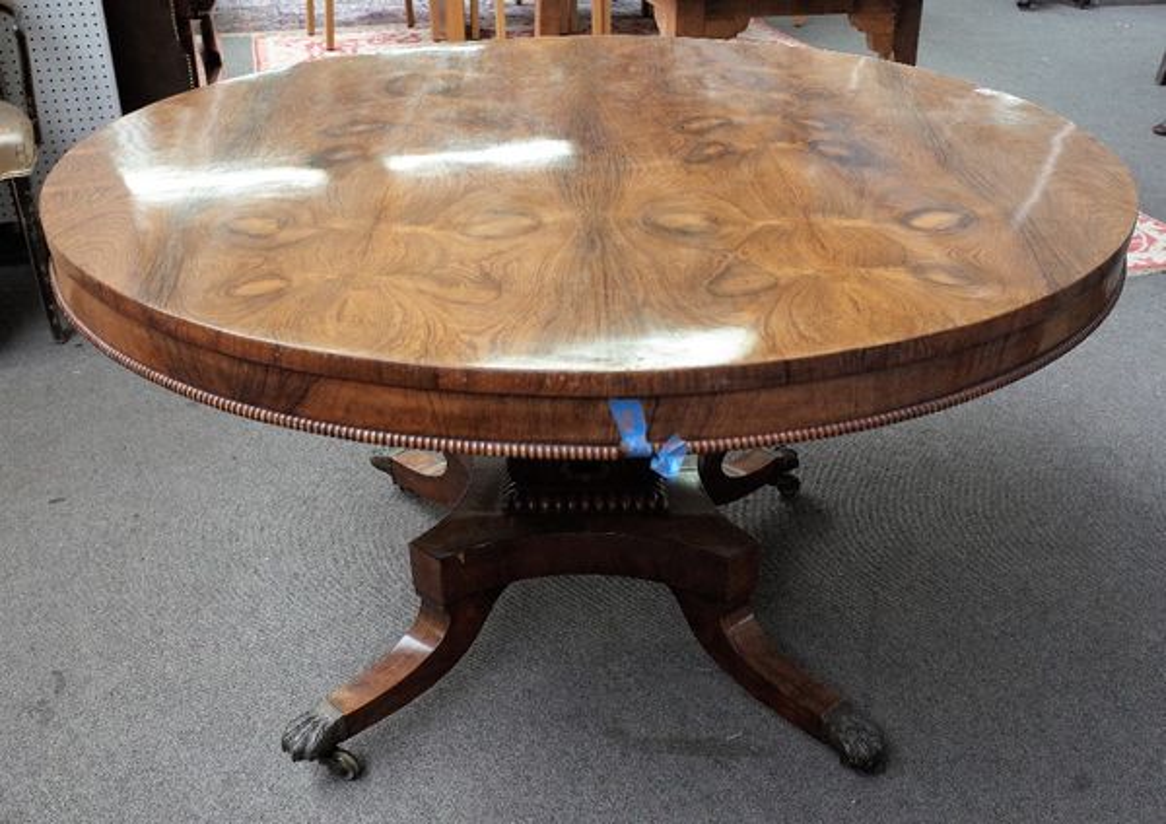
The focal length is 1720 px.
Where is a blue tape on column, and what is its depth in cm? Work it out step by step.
Position in the image: (640, 442)
Edges: (609, 401), (679, 473)
Size in pixels = sqrt((679 - 609)^2 + (473 - 401)^2) = 100 px
Physical size: about 10.3 cm
Depth = focal length * physical size / size in pixels = 1720 * 10.3 / 100 = 177.2 cm
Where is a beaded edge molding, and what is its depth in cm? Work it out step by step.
Position in the image: (574, 451)
Edges: (100, 350), (1102, 319)
Size in pixels = sqrt((1102 - 100)^2 + (350 - 319)^2) = 1002 px
Physical size: about 104.2 cm
Depth = focal length * physical size / size in pixels = 1720 * 104.2 / 1002 = 178.9 cm
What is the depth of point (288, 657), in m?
2.632
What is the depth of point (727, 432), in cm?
178.5
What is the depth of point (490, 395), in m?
1.757
